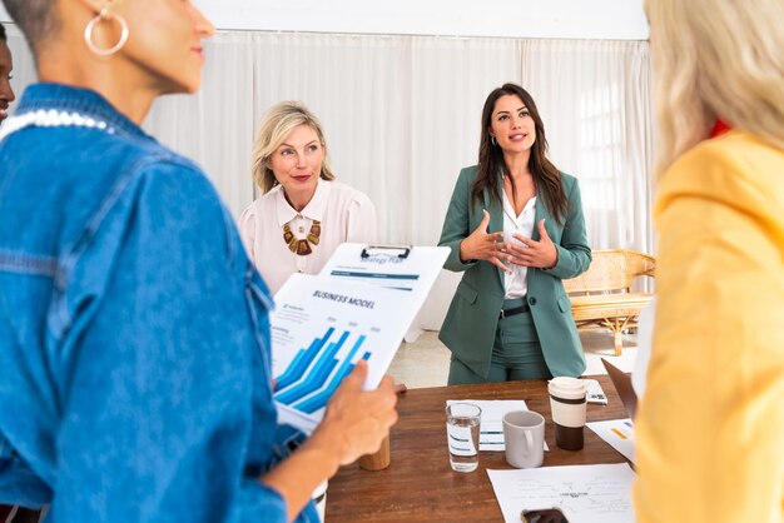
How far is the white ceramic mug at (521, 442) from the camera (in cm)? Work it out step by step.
Edges: (523, 410), (523, 468)
Physical size ≈ 12.9 cm
Apparent size = 468 - 410 = 58 px
Focal length ≈ 550 px
Distance = focal length · physical size / apparent size = 550 · 12.9 / 58 = 122.3 cm
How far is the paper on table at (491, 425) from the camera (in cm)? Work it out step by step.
Edges: (446, 404), (526, 404)
Physical size ≈ 20.8 cm
Apparent size = 526 - 446 = 80 px
Distance = focal length · physical size / apparent size = 550 · 20.8 / 80 = 143.0 cm
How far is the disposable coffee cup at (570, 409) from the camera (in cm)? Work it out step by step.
Edges: (567, 376), (567, 450)
Physical size ≈ 17.6 cm
Apparent size = 450 - 376 = 74 px
Distance = focal length · physical size / apparent size = 550 · 17.6 / 74 = 130.8 cm
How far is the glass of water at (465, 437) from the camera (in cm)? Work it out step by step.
Edges: (463, 401), (463, 472)
Physical size ≈ 16.1 cm
Apparent size = 472 - 401 = 71 px
Distance = focal length · physical size / apparent size = 550 · 16.1 / 71 = 124.7 cm
